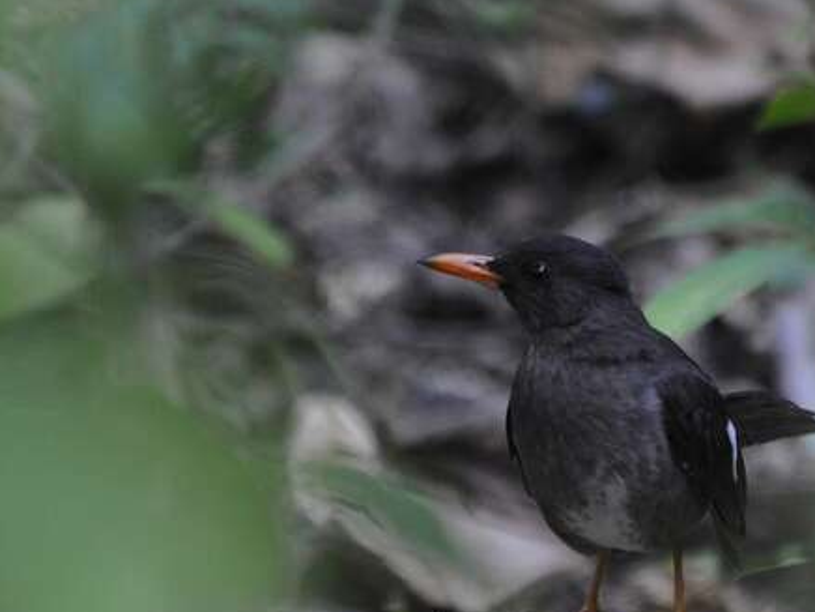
Operator: How far off is the bird at pixel column 621, row 422 from whoever took this picture?
[A] 2.669 m
[B] 0.618 m
[C] 1.284 m
Robot: [B] 0.618 m
